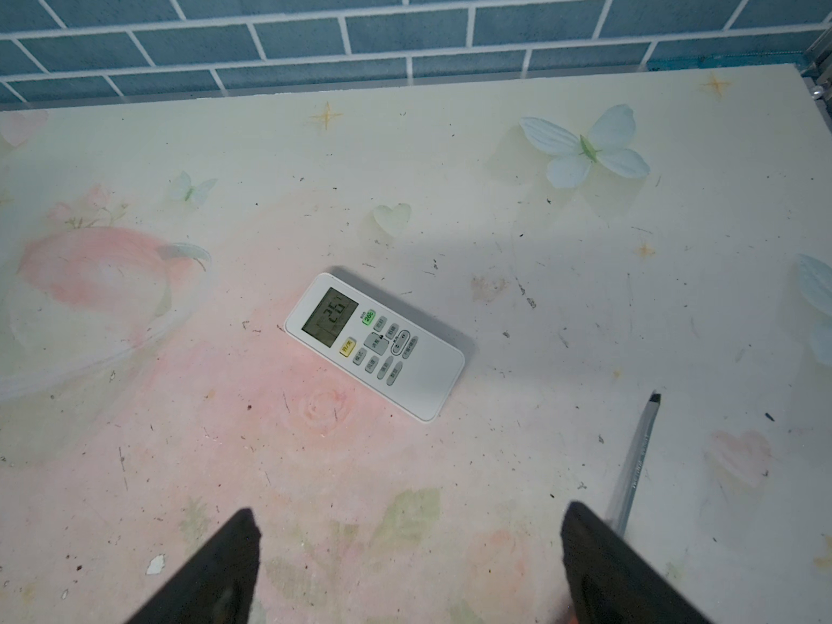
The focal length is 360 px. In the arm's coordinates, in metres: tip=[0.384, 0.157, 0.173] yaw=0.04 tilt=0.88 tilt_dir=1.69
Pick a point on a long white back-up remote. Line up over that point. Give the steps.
Long white back-up remote: pixel (373, 343)
Where the gripper would land: (426, 500)
Offset right in the picture ≈ -0.035 m
Offset up in the picture ≈ 0.096 m
Picture right, in the arm's axes = (cos(yaw), sin(yaw)) = (cos(0.04), sin(0.04)) = (0.999, 0.040)
Picture up, in the arm's axes = (-sin(yaw), cos(yaw)) = (-0.040, 0.999)
Move = offset right * picture right + offset up * picture up = -0.035 * (0.999, 0.040) + 0.096 * (-0.040, 0.999) = (-0.039, 0.095) m
New position = tip + move = (0.384, 0.157) + (-0.039, 0.095) = (0.345, 0.252) m
Distance to move = sqrt((-0.039)^2 + 0.095^2) = 0.103 m
Already lined up (within 0.02 m)? 0.103 >= 0.02, so no
